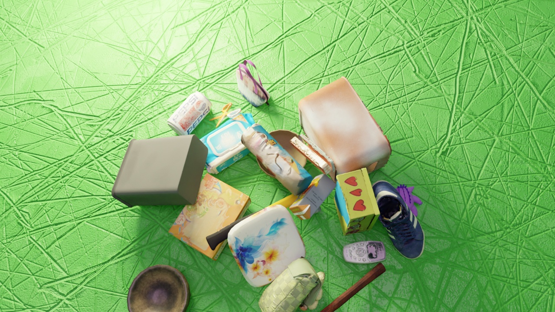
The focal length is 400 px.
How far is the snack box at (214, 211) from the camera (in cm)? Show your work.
Edge pixels: (228, 184), (191, 247)
True size across the line of sight ≈ 20.4 cm
Apparent size = √((228 − 191)² + (247 − 184)²) = 73 px
Depth = focal length × true size / apparent size = 400 × 20.4 / 73 = 111.8 cm
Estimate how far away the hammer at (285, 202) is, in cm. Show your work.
Edge pixels: (207, 243), (307, 204)
True size across the line of sight ≈ 29.1 cm
Apparent size = √((307 − 207)² + (243 − 204)²) = 107 px
Depth = focal length × true size / apparent size = 400 × 29.1 / 107 = 108.8 cm
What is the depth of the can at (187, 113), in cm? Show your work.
Edge pixels: (205, 96), (174, 131)
True size across the line of sight ≈ 14.4 cm
Apparent size = √((205 − 174)² + (131 − 96)²) = 47 px
Depth = focal length × true size / apparent size = 400 × 14.4 / 47 = 122.6 cm
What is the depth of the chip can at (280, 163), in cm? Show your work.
Edge pixels: (245, 130), (304, 190)
True size across the line of sight ≈ 23.1 cm
Apparent size = √((304 − 245)² + (190 − 130)²) = 84 px
Depth = focal length × true size / apparent size = 400 × 23.1 / 84 = 110.0 cm
